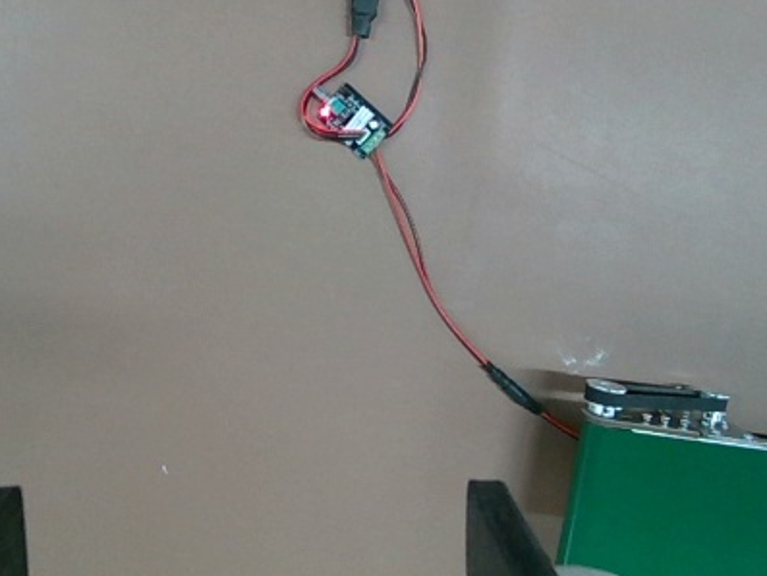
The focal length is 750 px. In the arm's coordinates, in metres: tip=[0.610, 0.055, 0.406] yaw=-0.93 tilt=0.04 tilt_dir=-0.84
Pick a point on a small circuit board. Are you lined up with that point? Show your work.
Small circuit board: pixel (350, 113)
Spot straight below the gripper: (264, 252)
Error right in the image ≈ 0.068 m
Error up in the image ≈ 0.106 m
Image right, in the arm's axes = (cos(yaw), sin(yaw)) = (cos(-0.93), sin(-0.93)) = (0.598, -0.802)
Image up, in the arm's axes = (-sin(yaw), cos(yaw)) = (0.802, 0.598)
Move = error right × image right + error up × image up = 0.068 × (0.598, -0.802) + 0.106 × (0.802, 0.598) = (0.126, 0.009) m
New position = tip + move = (0.610, 0.055) + (0.126, 0.009) = (0.736, 0.064) m
Length of the move = √(0.126² + 0.009²) = 0.126 m
Lined up (within 0.02 m)? 0.126 ≥ 0.02, so no
